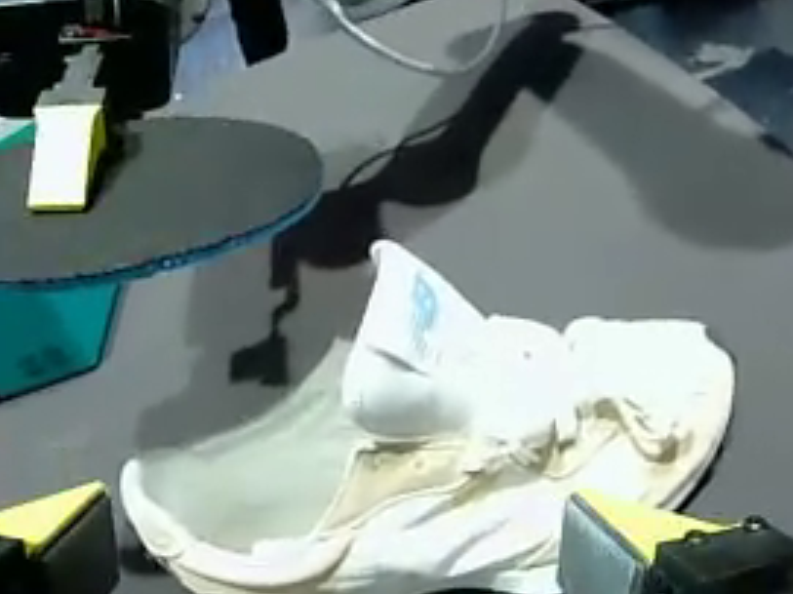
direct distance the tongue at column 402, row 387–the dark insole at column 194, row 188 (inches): 3.8
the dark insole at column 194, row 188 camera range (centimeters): 20.6
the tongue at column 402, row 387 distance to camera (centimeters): 20.2
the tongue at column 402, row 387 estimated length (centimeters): 6.0
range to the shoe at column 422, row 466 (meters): 0.220
